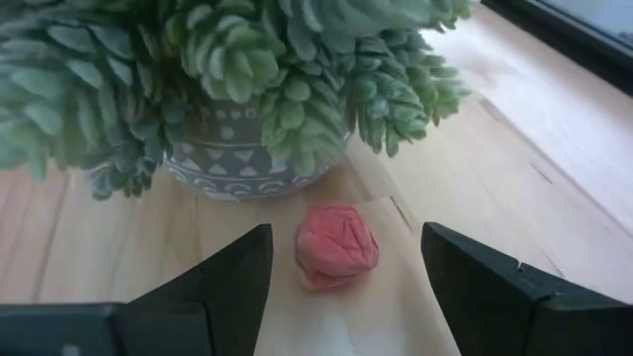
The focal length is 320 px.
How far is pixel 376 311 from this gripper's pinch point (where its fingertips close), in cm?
2.9

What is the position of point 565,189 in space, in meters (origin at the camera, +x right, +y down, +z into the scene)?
(0.119, 0.005, 0.152)

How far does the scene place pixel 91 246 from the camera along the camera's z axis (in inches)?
4.78

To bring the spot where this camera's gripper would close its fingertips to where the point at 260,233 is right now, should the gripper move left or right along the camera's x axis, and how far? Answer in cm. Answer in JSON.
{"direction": "left", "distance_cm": 2.7}

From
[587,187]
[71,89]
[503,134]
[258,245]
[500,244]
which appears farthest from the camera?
[503,134]

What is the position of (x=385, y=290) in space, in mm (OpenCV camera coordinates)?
(25, 40, 115)

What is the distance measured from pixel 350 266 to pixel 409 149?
0.271 ft

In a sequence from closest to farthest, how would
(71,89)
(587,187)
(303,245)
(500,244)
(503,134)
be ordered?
1. (71,89)
2. (303,245)
3. (500,244)
4. (587,187)
5. (503,134)

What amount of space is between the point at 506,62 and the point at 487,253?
0.687ft

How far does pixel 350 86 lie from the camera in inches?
2.94

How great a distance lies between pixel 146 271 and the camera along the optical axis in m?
0.116

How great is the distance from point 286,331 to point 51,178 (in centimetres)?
12.6

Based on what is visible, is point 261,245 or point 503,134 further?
point 503,134

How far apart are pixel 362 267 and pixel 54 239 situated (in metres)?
0.118

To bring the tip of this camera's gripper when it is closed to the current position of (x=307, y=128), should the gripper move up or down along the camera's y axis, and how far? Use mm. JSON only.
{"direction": "up", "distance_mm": 30}

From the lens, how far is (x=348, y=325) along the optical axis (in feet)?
0.350

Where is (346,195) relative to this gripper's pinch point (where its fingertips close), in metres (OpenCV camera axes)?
(0.003, -0.011, 0.034)

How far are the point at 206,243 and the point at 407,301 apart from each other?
0.078 meters

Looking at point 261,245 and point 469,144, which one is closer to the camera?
point 261,245

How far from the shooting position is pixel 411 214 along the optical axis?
138mm

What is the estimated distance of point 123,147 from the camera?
0.073 m

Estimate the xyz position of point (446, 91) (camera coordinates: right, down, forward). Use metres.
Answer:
(0.036, -0.025, 0.090)

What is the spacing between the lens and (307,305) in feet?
0.363

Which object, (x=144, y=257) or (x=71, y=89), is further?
(x=144, y=257)

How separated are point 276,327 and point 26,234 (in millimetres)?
105

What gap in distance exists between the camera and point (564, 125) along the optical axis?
18.6 cm

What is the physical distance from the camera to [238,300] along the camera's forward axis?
0.074m
